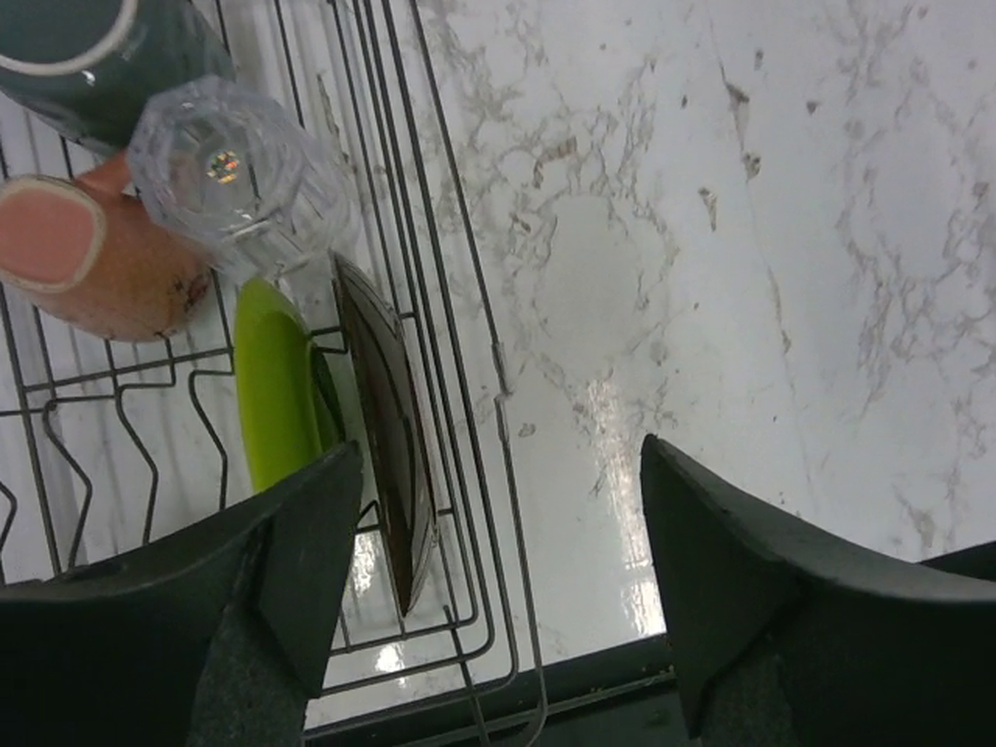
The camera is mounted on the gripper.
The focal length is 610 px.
Which direction, right or left, would a camera pan that heads toward the dark mug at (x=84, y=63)?
Answer: left
To slip past the dark mug without contact, should the gripper travel along the left or right part of the frame?
Answer: right
If I flick the lime-green plate at (x=288, y=403) sideways toward whichever left-or-right border of the image is closest, does it go right or left?
Answer: left
